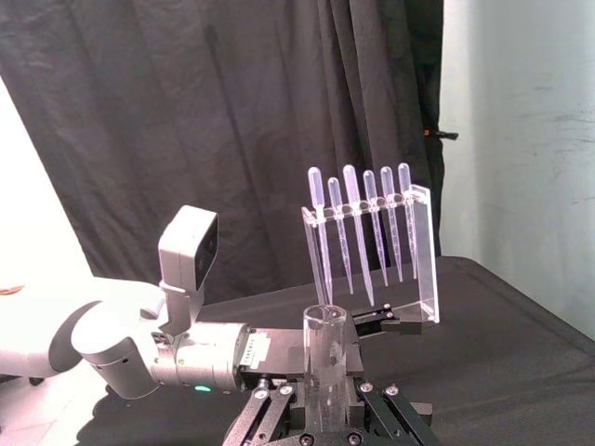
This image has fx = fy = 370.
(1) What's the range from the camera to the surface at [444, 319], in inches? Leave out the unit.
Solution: 20.4
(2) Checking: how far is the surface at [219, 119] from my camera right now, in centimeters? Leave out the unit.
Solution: 108.3
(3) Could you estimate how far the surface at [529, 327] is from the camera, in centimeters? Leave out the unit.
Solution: 46.4
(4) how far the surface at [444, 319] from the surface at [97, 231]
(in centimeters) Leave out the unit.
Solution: 116.0
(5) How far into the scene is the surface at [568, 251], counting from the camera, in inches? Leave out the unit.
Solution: 31.6
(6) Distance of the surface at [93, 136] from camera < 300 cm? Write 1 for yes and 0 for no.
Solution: 1
